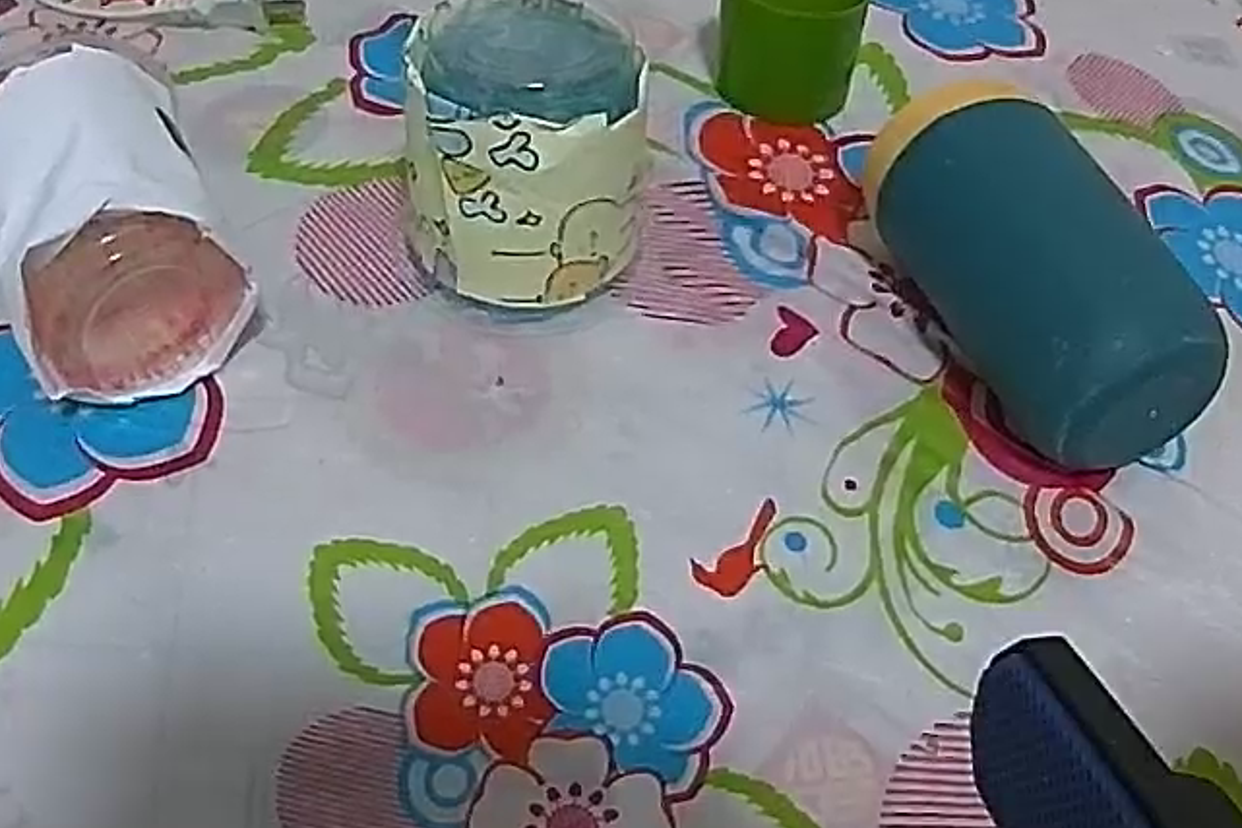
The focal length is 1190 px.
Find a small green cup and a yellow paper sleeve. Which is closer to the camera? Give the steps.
Small green cup: at (793, 30), depth ~ 37.5 cm
Yellow paper sleeve: at (527, 146), depth ~ 28.7 cm
Depths: 28.7 < 37.5
Answer: yellow paper sleeve
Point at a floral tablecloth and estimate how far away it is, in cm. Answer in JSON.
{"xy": [460, 582], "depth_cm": 26.5}
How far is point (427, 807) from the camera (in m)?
0.224
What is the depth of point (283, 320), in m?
0.326
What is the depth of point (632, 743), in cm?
23.4
